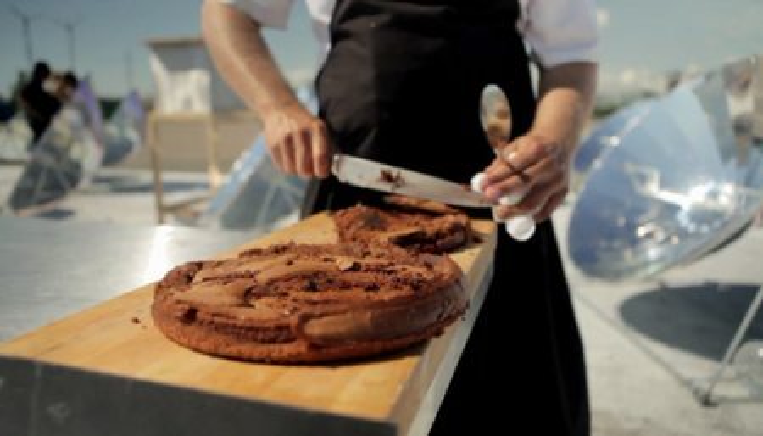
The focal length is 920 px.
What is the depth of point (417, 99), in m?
1.115
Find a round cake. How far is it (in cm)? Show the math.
Position in the image: (311, 301)
Edge pixels: (151, 311), (463, 294)
Span in the image = √((463 - 151)² + (311 - 294)²) = 312 px
Actual span ≈ 25.0 cm
Distance = focal length × actual span / span in the image = 920 × 25.0 / 312 = 73.7 cm
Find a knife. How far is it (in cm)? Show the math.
Position in the image: (404, 182)
Edge pixels: (331, 165), (492, 204)
Span in the image = √((492 - 331)² + (204 - 165)²) = 166 px
Actual span ≈ 18.9 cm
Distance = focal length × actual span / span in the image = 920 × 18.9 / 166 = 104.7 cm
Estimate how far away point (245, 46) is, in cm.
116.4
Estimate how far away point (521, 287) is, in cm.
117.2
